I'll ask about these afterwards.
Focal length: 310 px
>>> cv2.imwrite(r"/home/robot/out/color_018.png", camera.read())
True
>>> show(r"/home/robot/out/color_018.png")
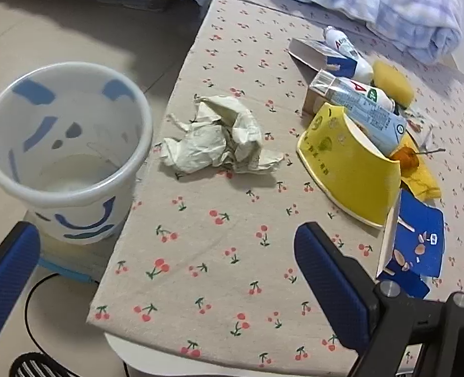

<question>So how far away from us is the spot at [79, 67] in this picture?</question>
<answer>~31 cm</answer>
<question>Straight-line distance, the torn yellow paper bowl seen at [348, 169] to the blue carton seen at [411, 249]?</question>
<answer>~11 cm</answer>
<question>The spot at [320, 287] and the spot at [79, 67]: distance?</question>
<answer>~34 cm</answer>
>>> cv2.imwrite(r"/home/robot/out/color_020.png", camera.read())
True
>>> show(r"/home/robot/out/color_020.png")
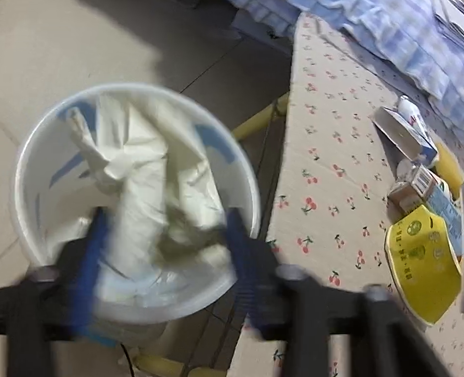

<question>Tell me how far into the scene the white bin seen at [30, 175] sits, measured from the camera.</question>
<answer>~18 cm</answer>
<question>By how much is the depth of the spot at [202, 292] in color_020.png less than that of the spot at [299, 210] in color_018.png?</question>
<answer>8 cm</answer>
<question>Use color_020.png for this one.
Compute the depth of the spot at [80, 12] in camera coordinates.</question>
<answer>~63 cm</answer>
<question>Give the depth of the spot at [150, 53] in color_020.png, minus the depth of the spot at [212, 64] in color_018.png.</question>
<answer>32 cm</answer>
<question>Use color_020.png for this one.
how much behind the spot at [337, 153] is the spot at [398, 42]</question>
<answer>~11 cm</answer>
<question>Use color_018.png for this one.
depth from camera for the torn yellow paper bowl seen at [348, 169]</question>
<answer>~27 cm</answer>
